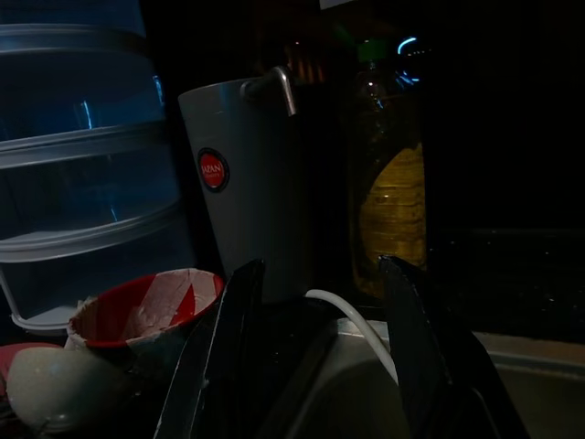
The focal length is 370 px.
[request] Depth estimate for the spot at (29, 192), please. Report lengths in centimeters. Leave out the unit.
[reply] 46.6
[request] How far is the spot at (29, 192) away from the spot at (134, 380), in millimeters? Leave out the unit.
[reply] 345
